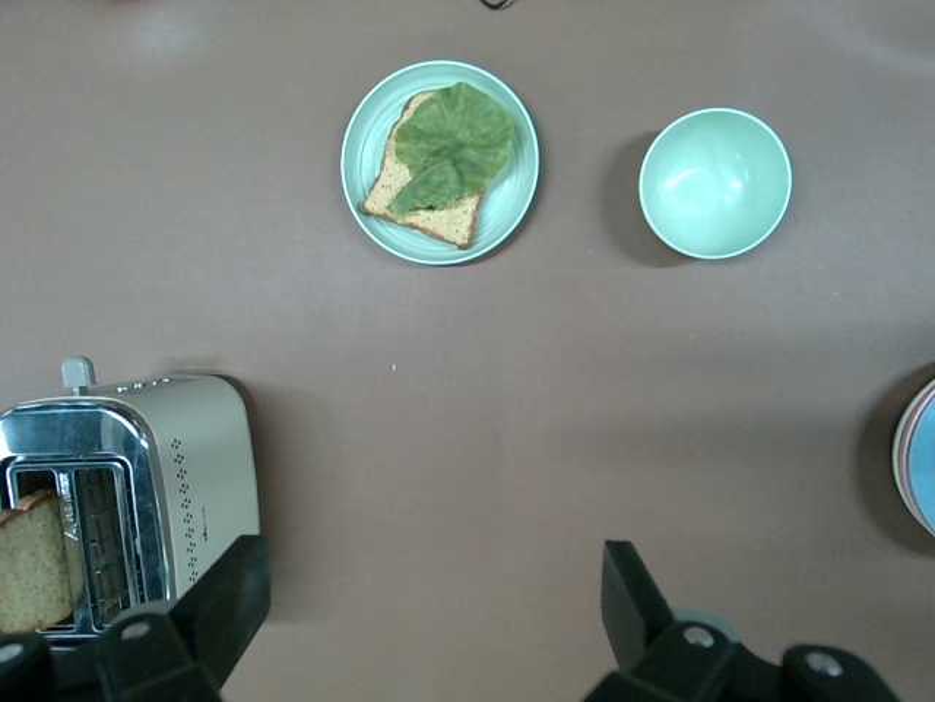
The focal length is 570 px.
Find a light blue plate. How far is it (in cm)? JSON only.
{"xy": [507, 201], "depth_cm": 57.5}
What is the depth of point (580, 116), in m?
0.57
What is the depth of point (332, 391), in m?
0.62
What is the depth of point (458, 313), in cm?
59.7
